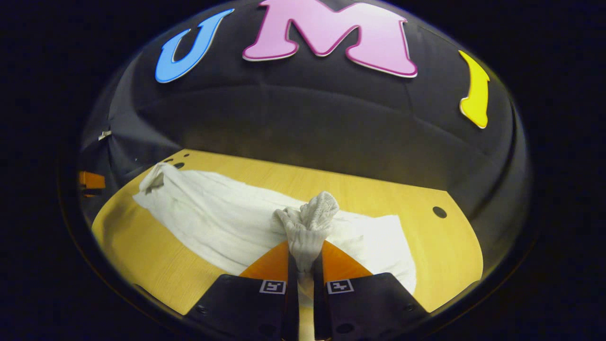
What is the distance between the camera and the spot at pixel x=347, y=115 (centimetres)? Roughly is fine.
34 cm
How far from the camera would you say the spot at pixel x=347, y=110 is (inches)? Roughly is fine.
13 in
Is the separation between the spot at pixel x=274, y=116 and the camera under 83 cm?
Yep
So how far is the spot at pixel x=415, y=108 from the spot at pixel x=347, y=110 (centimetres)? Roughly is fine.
19 cm
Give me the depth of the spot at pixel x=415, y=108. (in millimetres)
280 mm
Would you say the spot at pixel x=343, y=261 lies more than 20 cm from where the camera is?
Nope
